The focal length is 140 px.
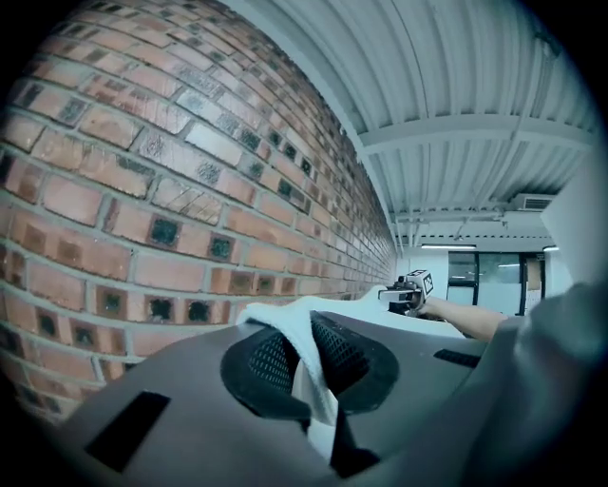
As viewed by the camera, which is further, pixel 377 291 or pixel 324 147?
pixel 324 147

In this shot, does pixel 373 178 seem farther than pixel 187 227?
Yes

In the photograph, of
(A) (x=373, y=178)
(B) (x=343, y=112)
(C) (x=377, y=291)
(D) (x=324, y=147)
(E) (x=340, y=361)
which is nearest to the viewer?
(E) (x=340, y=361)

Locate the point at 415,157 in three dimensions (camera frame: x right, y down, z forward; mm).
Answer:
(1210, -908, 1167)

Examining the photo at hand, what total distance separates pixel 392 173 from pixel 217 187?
1949mm

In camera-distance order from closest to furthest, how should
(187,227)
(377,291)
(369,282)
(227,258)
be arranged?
(187,227), (227,258), (377,291), (369,282)

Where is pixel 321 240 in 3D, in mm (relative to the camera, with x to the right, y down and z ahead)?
(67, -7, 492)

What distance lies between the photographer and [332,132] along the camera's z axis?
0.583 metres

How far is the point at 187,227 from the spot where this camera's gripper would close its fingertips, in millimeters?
223

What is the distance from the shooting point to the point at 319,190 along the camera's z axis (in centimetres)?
48.1

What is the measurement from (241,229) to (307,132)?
41.1cm

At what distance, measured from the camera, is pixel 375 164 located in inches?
56.62

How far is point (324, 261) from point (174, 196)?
45.7 centimetres

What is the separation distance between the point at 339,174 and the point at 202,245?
0.610m

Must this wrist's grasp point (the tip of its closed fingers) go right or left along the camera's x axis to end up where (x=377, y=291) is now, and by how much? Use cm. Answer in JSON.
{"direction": "right", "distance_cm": 18.5}

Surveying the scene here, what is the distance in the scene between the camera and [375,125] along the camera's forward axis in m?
0.983

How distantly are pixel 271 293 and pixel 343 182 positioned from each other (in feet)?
1.908

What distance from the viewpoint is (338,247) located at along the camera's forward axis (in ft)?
1.961

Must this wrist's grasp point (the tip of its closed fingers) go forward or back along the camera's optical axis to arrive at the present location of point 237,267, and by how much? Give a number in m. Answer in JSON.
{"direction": "forward", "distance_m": 0.154}

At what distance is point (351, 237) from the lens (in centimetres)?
71.8

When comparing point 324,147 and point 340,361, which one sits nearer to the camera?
point 340,361

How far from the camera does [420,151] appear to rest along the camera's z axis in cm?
107.4

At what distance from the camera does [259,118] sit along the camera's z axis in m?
0.283

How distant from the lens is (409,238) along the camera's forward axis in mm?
2721

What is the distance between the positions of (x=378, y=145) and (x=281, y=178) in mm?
1159

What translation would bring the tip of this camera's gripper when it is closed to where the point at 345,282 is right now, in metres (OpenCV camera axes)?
(0.200, 0.143, 0.555)

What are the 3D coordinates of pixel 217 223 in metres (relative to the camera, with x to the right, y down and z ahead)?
(-0.151, -0.034, 0.233)
